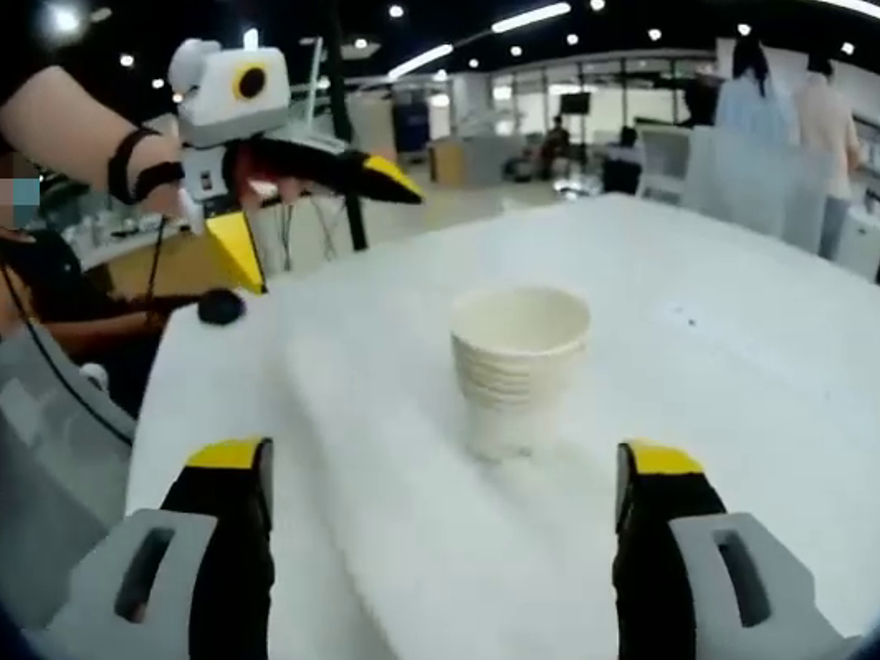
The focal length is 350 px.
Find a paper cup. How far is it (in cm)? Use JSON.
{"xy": [516, 334], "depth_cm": 20.5}
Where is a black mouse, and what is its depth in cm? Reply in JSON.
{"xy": [222, 308], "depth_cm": 43.1}
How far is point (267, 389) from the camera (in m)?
0.302
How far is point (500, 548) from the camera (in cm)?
15.9
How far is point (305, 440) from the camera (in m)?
0.244
